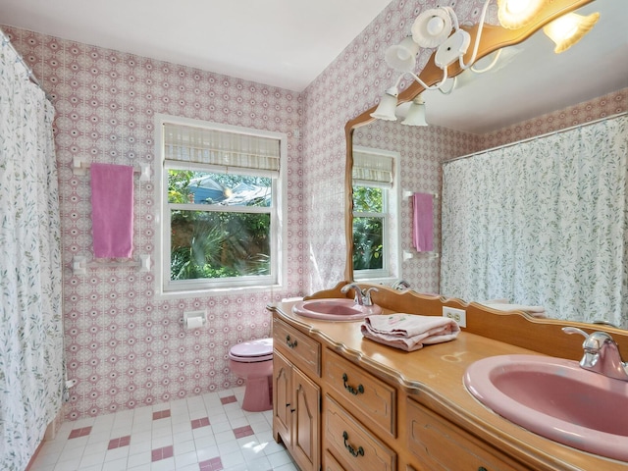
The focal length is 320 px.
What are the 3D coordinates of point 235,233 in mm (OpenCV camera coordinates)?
(-689, -21, 2789)

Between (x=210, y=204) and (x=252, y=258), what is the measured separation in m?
0.59

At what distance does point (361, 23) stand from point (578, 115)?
1.41 meters

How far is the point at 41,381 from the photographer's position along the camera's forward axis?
1803 mm

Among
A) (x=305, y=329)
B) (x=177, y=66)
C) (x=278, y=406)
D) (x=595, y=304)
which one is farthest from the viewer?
(x=177, y=66)

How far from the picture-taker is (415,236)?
167 centimetres

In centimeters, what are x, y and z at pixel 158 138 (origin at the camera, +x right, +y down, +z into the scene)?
(-118, -73, 242)

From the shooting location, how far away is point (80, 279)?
2.22 meters

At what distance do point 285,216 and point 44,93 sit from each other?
1.80 m

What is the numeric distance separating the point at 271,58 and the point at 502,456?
2558 mm

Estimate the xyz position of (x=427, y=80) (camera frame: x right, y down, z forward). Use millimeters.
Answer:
(562, -767, 1588)

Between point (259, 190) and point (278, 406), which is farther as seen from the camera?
point (259, 190)

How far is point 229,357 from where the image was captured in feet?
7.80

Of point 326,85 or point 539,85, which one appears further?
point 326,85

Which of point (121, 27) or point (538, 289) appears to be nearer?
point (538, 289)

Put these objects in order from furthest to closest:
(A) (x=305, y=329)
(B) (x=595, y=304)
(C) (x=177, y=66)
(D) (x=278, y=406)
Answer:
(C) (x=177, y=66)
(D) (x=278, y=406)
(A) (x=305, y=329)
(B) (x=595, y=304)

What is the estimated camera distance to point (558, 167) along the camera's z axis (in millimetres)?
1122

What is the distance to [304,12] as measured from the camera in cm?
190

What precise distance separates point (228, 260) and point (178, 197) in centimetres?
66

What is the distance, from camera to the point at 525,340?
1.12 metres

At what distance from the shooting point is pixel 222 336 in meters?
2.62

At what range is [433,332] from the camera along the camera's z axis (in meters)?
1.18

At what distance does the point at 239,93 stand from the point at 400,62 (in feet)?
5.16
